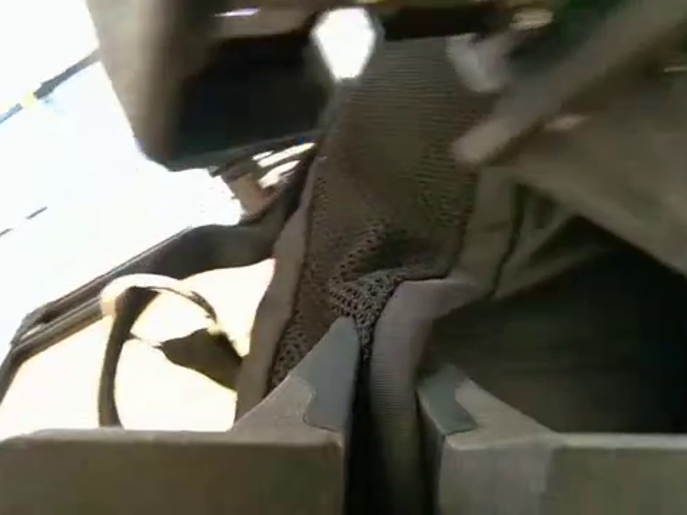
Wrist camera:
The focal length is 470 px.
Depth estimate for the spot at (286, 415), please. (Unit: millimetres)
62 millimetres
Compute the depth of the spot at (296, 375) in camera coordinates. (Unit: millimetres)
74 millimetres
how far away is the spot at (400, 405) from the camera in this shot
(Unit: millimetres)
75 millimetres
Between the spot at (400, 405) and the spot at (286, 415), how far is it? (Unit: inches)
0.8 inches
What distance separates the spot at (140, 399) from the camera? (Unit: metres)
0.429 metres
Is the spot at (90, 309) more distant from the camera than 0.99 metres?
no
